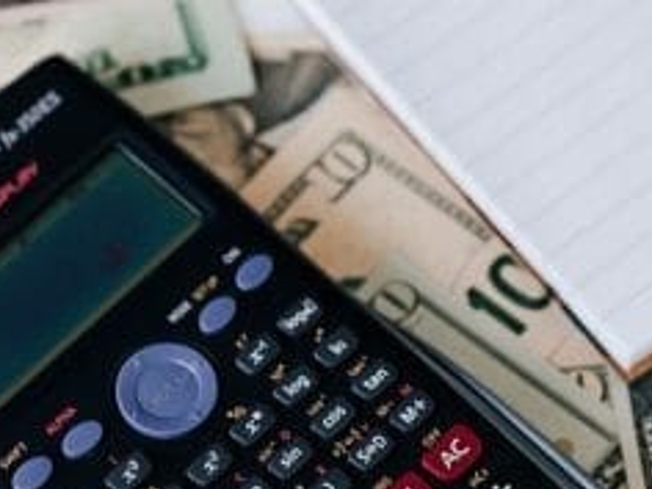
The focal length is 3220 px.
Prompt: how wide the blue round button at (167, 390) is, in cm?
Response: 2 cm

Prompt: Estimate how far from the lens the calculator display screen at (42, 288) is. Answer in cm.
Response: 59 cm

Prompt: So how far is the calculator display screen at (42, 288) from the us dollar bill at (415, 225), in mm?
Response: 76 mm

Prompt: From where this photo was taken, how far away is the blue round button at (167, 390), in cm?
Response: 59 cm

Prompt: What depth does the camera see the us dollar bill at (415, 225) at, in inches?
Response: 25 in

